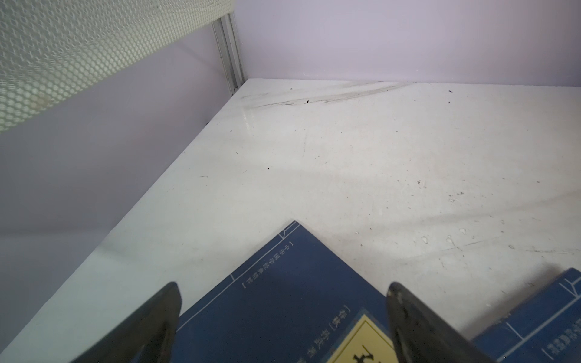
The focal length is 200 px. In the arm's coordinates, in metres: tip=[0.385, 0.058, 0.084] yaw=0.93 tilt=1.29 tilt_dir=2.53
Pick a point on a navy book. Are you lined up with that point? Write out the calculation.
Navy book: at (293, 309)
Where the gripper would land if lowered straight down: (292, 327)
Offset right in the image ≈ 0.001 m
Offset up in the image ≈ 0.010 m
Image right, in the arm's axes = (cos(yaw), sin(yaw)) = (cos(0.93), sin(0.93)) = (0.598, 0.802)
Image up, in the arm's axes = (-sin(yaw), cos(yaw)) = (-0.802, 0.598)
Move = offset right * image right + offset up * image up = 0.001 * (0.598, 0.802) + 0.010 * (-0.802, 0.598) = (-0.007, 0.007) m
Target = tip + move = (0.385, 0.058) + (-0.007, 0.007) = (0.378, 0.065) m
Distance to move = sqrt((-0.007)^2 + 0.007^2) = 0.010 m
Lined up (within 0.02 m)? 0.010 < 0.02, so yes
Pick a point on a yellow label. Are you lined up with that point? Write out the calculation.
Yellow label: at (366, 345)
Where the gripper would land if lowered straight down: (292, 327)
Offset right in the image ≈ 0.041 m
Offset up in the image ≈ -0.011 m
Image right, in the arm's axes = (cos(yaw), sin(yaw)) = (cos(0.93), sin(0.93)) = (0.598, 0.802)
Image up, in the arm's axes = (-sin(yaw), cos(yaw)) = (-0.802, 0.598)
Move = offset right * image right + offset up * image up = 0.041 * (0.598, 0.802) + (-0.011) * (-0.802, 0.598) = (0.033, 0.026) m
Target = tip + move = (0.385, 0.058) + (0.033, 0.026) = (0.418, 0.084) m
Distance to move = sqrt(0.033^2 + 0.026^2) = 0.042 m
Lined up (within 0.02 m)? 0.042 >= 0.02, so no
